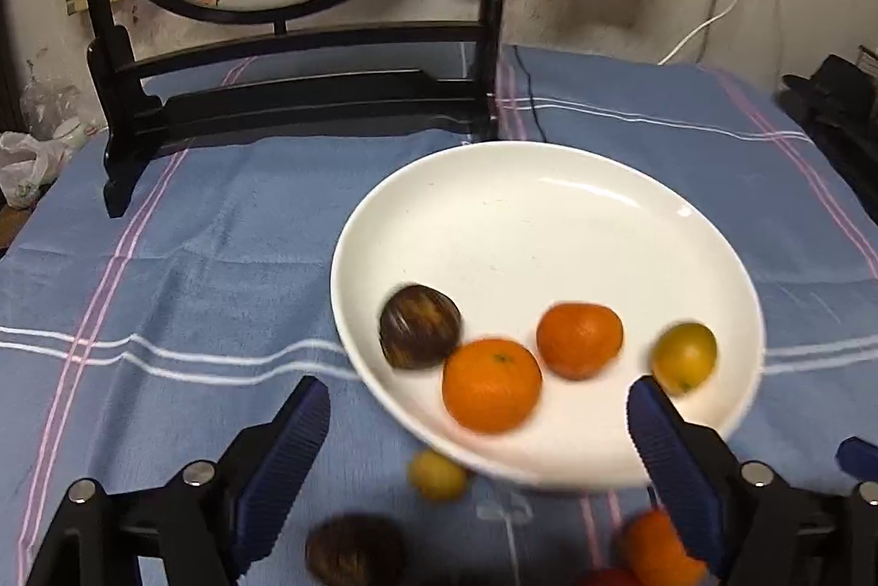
measured depth of the dark brown fruit @ 420,336 = 21.3 cm
direct distance the yellow-green citrus @ 685,357–the white plate @ 557,195 = 16.2 cm
distance from camera to the white plate @ 557,195 = 32.6 cm
far object the yellow-green citrus @ 685,357 vs the black stand @ 280,79 = The black stand
the dark brown fruit @ 420,336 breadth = 4.1 cm
